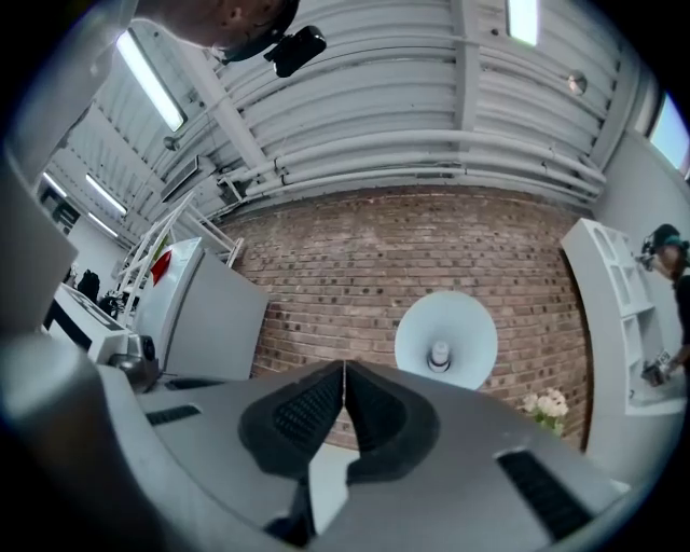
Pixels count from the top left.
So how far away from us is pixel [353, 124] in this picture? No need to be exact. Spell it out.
One hundred fifteen centimetres.
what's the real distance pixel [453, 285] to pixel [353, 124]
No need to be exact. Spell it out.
One hundred fifty-five centimetres.
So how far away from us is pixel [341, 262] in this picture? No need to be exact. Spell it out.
One hundred three centimetres.
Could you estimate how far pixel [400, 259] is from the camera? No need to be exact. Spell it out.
Ninety-five centimetres.
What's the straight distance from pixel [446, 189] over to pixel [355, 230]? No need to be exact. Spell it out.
Eighty-eight centimetres.
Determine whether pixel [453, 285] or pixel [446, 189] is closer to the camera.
Pixel [453, 285].
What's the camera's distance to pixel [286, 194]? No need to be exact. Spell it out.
One hundred fifty-nine centimetres.
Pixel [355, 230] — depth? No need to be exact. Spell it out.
One hundred thirteen centimetres.
